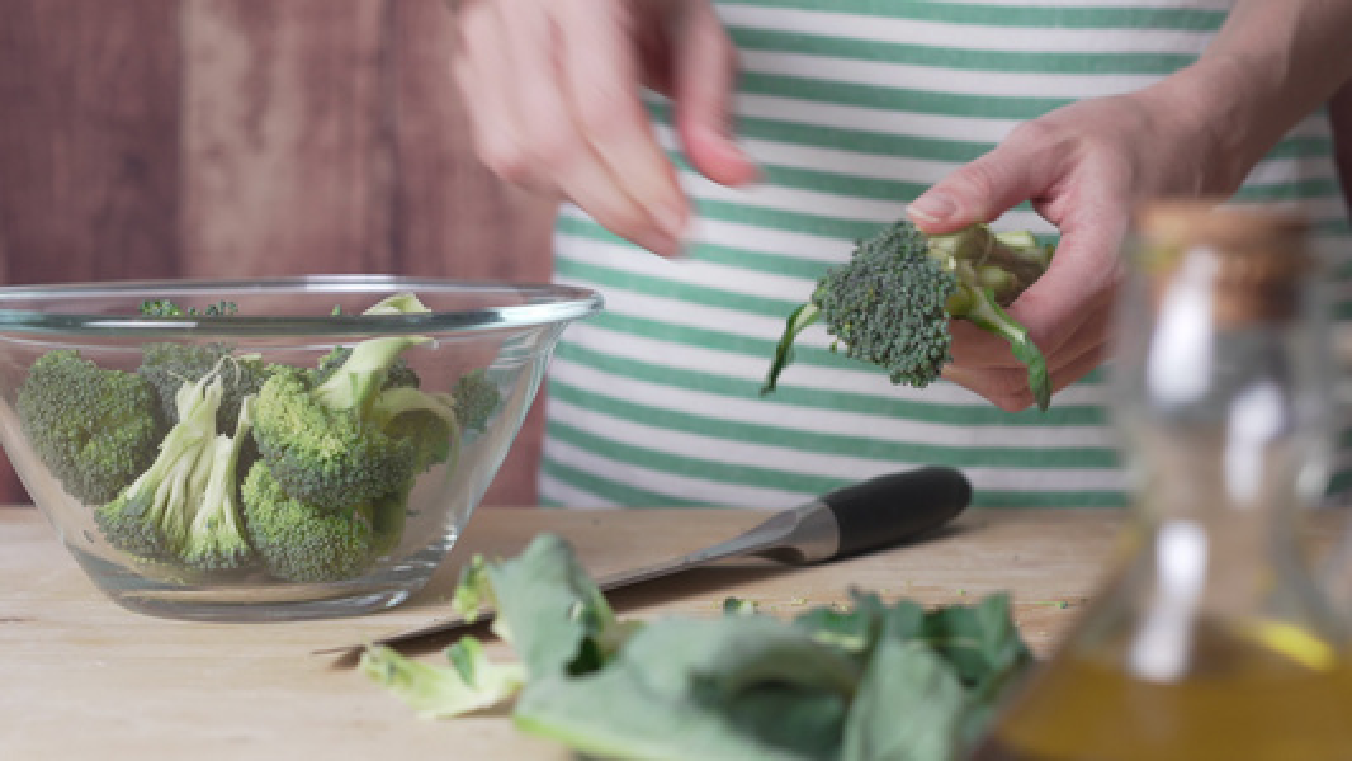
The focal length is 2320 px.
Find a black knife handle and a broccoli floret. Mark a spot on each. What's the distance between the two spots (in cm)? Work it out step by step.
Black knife handle: pixel (896, 508), depth ≈ 95.4 cm
Broccoli floret: pixel (924, 303), depth ≈ 86.4 cm
Difference across the image ≈ 8.1 cm
Depth difference = 95.4 - 86.4 = 9.0 cm
Distance = √(difference across the image² + depth difference²) = √(8.1² + 9.0²) = 12.1 cm
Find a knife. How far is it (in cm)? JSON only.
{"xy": [792, 533], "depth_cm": 91.4}
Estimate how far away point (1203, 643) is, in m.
0.556
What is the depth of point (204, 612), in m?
0.838
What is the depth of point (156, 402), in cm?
83.0
